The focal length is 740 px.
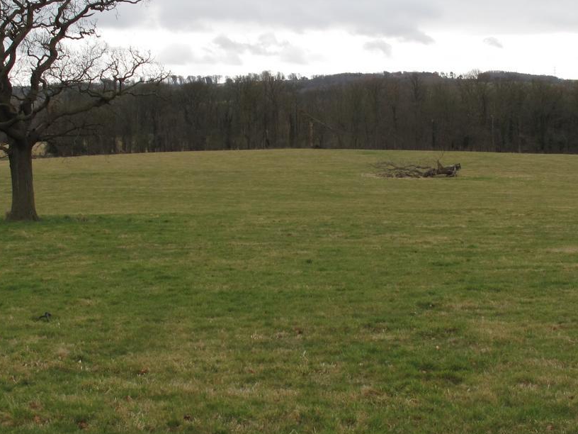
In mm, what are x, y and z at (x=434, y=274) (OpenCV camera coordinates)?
(3614, 1396, 18664)

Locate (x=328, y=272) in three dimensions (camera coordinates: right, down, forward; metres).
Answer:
(0.98, 1.38, 18.91)

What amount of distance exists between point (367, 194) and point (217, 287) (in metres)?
26.4

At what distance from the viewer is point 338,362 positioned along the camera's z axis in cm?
1120

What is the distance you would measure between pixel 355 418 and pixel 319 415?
430 mm

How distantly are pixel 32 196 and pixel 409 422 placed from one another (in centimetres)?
2395

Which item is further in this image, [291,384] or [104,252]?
[104,252]

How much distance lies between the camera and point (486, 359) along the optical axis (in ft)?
37.0

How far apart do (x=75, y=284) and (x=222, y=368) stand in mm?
7827

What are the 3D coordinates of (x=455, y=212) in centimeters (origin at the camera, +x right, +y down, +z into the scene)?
(754, -25, 3381)

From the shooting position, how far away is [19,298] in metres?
15.9

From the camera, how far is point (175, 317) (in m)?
14.3

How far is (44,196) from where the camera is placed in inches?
1726

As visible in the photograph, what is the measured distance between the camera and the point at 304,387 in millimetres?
10004

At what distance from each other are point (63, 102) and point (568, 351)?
39002mm

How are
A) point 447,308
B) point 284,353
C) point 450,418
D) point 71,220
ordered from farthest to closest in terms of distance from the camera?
point 71,220
point 447,308
point 284,353
point 450,418

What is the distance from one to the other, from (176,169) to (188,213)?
29830 mm

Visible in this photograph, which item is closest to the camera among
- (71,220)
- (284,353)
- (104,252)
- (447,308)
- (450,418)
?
(450,418)

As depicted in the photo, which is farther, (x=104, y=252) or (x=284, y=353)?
(x=104, y=252)

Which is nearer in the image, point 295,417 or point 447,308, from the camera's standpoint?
point 295,417

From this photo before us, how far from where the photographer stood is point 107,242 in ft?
80.5

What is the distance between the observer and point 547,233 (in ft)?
86.8

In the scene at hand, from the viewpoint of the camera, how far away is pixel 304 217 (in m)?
31.8
